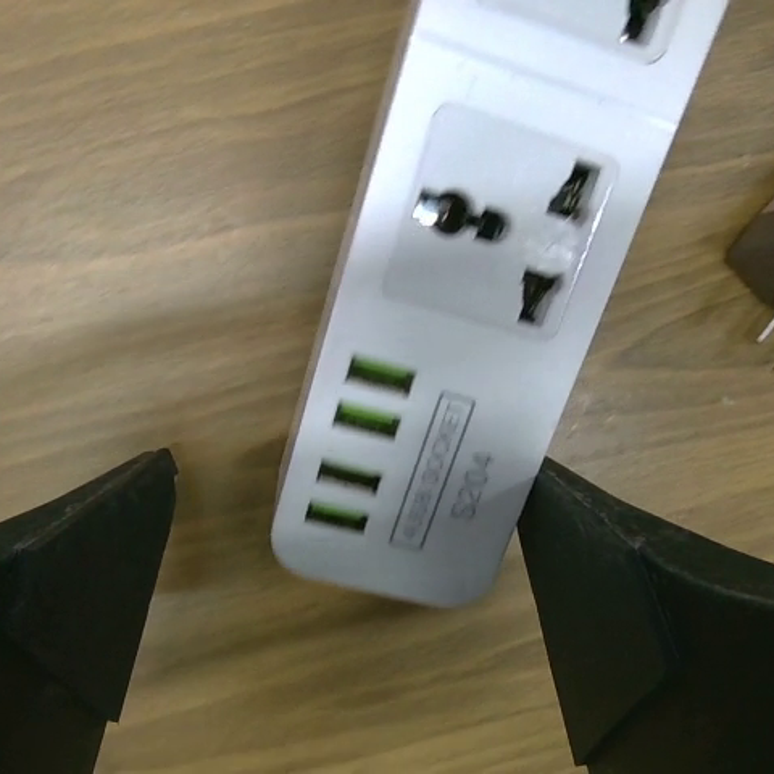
**Question:** Which side of the image, left or right, is farther from the white power strip?
**Answer:** left

**Question:** To spot the white power strip near the beginning of an edge-to-edge sweep of the photo, should the sweep begin at the left or right edge?
**Answer:** right

